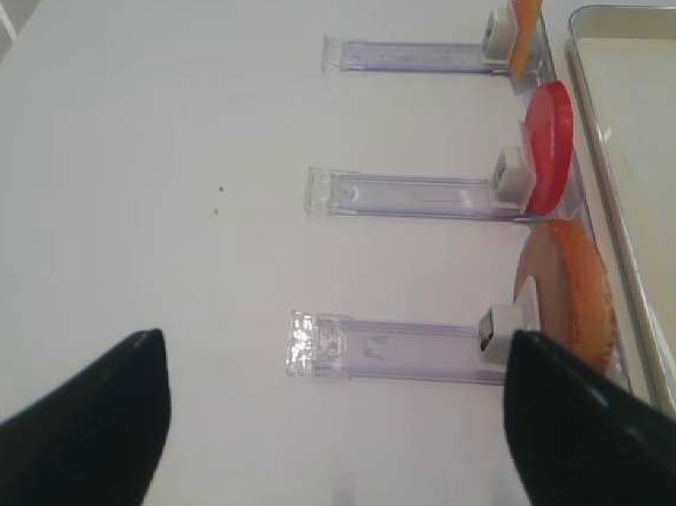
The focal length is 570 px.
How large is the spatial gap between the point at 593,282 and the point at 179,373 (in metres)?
0.21

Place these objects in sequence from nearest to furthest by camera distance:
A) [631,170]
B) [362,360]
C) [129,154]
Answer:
[362,360] < [631,170] < [129,154]

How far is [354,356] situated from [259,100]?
8.66 inches

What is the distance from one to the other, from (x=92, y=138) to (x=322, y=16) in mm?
215

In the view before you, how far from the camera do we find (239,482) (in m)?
0.28

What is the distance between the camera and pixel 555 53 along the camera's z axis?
0.42m

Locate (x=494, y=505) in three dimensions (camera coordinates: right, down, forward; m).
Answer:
(0.067, 0.109, 0.257)

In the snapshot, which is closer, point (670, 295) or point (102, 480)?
point (102, 480)

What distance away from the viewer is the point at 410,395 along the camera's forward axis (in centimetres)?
28.9

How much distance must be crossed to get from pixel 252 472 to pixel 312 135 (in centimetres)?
22.6

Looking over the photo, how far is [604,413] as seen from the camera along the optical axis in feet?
0.29

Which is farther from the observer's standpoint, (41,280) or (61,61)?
(61,61)

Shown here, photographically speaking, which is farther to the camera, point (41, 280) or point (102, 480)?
point (41, 280)

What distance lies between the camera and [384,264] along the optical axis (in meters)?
0.34

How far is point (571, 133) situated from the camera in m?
0.29

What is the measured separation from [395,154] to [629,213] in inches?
5.76

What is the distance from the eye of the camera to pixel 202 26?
48.2cm

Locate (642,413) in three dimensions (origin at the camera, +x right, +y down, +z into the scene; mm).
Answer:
(45, 24, 87)

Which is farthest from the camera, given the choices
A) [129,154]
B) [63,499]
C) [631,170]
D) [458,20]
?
[458,20]

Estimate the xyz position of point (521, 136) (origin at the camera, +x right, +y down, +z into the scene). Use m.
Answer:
(0.118, -0.075, 0.368)

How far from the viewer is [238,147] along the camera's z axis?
1.313ft

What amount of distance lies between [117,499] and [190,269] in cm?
25.1

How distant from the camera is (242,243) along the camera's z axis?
35.3 centimetres
